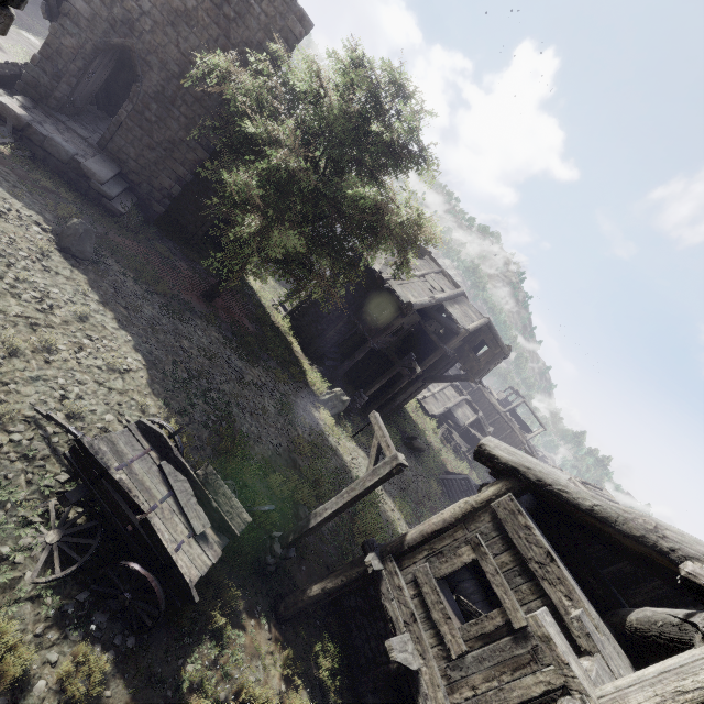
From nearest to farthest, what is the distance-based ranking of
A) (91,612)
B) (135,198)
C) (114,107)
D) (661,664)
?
(661,664)
(91,612)
(135,198)
(114,107)

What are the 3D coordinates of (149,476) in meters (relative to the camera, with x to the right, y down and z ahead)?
(-3.72, 2.29, 6.45)

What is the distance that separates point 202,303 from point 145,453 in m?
9.87

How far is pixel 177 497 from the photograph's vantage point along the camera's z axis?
21.6ft

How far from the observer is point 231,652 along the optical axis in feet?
21.1

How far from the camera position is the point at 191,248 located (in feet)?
61.1

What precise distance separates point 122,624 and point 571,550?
8.09 metres

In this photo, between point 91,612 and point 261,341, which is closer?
point 91,612

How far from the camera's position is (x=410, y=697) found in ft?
32.3

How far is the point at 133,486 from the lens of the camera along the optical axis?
20.0 ft

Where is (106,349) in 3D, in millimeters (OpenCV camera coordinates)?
(-6193, -69, 8867)

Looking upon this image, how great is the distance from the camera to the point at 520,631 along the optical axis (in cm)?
538

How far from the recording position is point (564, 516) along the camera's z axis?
7.29 metres

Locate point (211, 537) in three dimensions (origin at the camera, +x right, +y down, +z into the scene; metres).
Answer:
(-2.72, 3.59, 6.82)

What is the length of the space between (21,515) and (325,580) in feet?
17.9

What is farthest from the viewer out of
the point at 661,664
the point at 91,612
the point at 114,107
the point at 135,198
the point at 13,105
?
the point at 114,107

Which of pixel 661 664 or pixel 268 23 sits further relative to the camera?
pixel 268 23

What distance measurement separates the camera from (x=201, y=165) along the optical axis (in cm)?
1695

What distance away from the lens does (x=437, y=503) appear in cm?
2228

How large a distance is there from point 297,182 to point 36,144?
9931 mm

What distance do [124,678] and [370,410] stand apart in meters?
18.1

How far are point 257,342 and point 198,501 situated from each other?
10794 millimetres

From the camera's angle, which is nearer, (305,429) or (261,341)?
(305,429)
